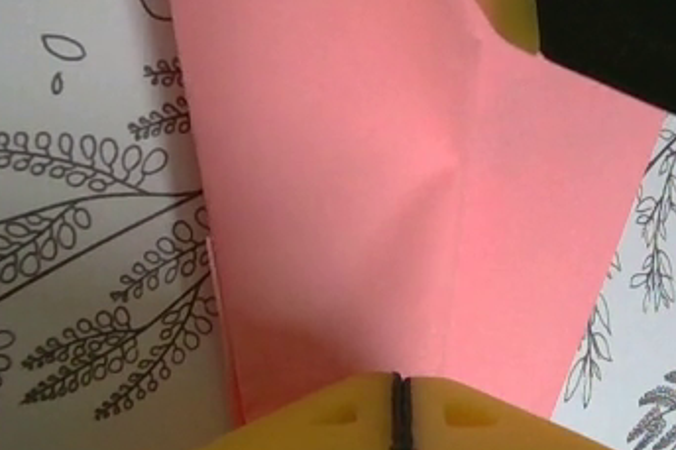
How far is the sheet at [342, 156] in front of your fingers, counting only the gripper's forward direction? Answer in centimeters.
1.6 cm forward.

